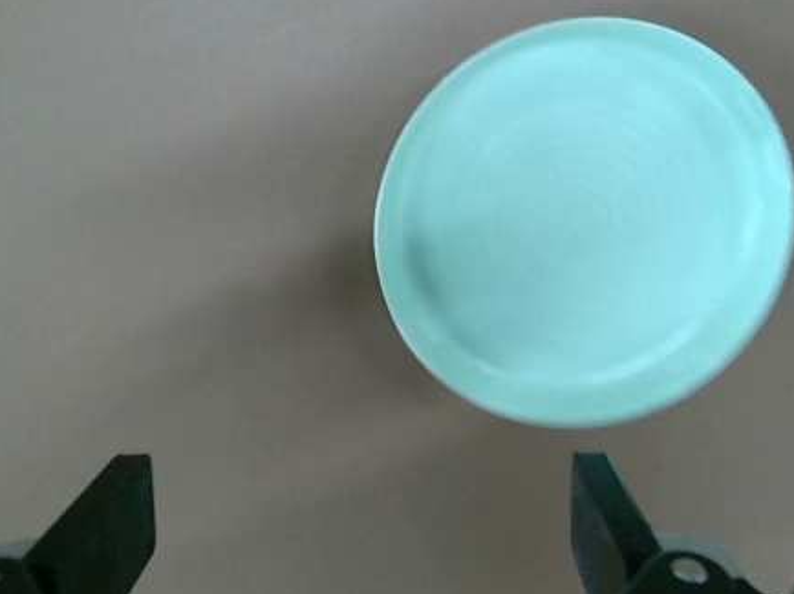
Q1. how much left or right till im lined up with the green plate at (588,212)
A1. Right: 0.090 m.

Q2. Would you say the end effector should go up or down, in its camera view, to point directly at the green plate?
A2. Up.

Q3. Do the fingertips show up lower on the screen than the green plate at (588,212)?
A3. Yes.

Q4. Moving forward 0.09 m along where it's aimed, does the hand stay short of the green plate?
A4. Yes.

